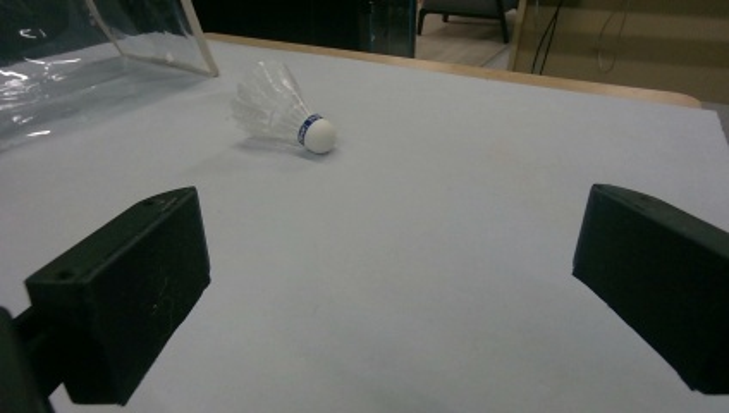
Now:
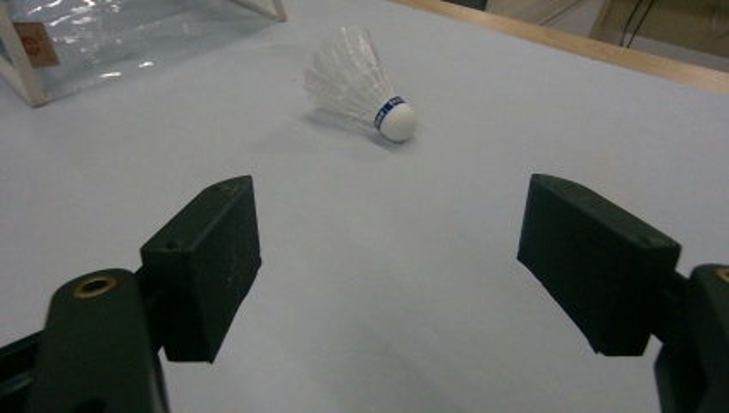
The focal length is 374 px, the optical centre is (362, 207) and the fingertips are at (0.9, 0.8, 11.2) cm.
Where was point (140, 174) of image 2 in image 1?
[73, 206]
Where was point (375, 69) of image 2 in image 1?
[294, 94]
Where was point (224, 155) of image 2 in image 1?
[159, 182]
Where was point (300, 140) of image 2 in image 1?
[232, 162]
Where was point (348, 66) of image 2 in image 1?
[269, 92]
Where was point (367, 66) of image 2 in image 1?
[286, 91]
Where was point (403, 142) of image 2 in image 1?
[327, 153]
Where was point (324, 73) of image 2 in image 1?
[248, 101]
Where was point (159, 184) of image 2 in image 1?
[93, 212]
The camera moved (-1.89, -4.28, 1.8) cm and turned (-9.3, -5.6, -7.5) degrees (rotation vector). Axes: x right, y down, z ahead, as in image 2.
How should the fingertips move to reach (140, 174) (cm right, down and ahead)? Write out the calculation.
In image 1: (73, 206)
Lens distortion: small
With the camera's turn undone = (73, 206) rotated by (9.3, 5.6, 7.5) degrees = (128, 113)
Shift in y = 113 - 174 = -61 px
Pixels from centre = 113 - 207 = -94 px
Depth = (focal length * move down - pixels from centre * move ahead) / shift = (374 * (-4.28) - (-94) * 1.8) / (-61) = (-1600.72 - (-169.2)) / (-61) = -1431.52 / (-61) = 23.5 cm
Right of the camera: about -14.2 cm
Down from the camera: about -2.1 cm
From the fingertips = (right, down, depth) - fingertips = (-14.2, -2.1, 23.5) - (0.9, 0.8, 11.2) = (-15.1, -2.9, 12.3) cm
Between the fingers? no
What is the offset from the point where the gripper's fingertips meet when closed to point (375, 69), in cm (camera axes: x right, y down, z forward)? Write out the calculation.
In image 1: (294, 94)
Lens distortion: small
With the camera's turn undone = (294, 94) rotated by (9.3, 5.6, 7.5) degrees = (348, 19)
Shift in y = 19 - 69 = -50 px
Pixels from centre = 19 - 207 = -188 px
Depth = (focal length * move down - pixels from centre * move ahead) / shift = (374 * (-4.28) - (-188) * 1.8) / (-50) = (-1600.72 - (-338.4)) / (-50) = -1262.32 / (-50) = 25.2 cm
Right of the camera = (x - centre x) * depth / focal length = (375 - 362) * 25.2 / 374 = 0.9 cm
Down from the camera = (y - centre y) * depth / focal length = (69 - 207) * 25.2 / 374 = -9.3 cm
From the fingertips = (right, down, depth) - fingertips = (0.9, -9.3, 25.2) - (0.9, 0.8, 11.2) = (0.0, -10.1, 14.0) cm
Between the fingers? no
